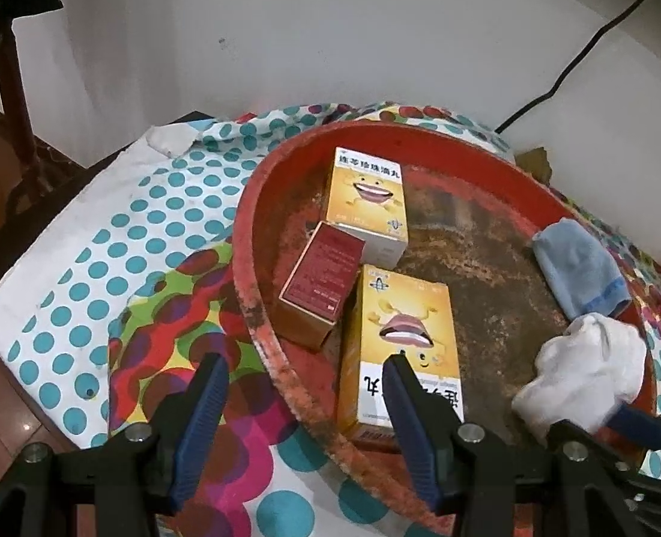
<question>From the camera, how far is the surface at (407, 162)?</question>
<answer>32.4cm</answer>
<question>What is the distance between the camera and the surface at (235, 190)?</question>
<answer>46.9cm</answer>
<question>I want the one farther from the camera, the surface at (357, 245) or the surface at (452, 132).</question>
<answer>the surface at (452, 132)</answer>
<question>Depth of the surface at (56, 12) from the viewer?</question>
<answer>57.5cm</answer>
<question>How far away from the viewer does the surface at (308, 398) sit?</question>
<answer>12.4cm</answer>
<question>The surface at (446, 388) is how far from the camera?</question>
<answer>15.0cm</answer>
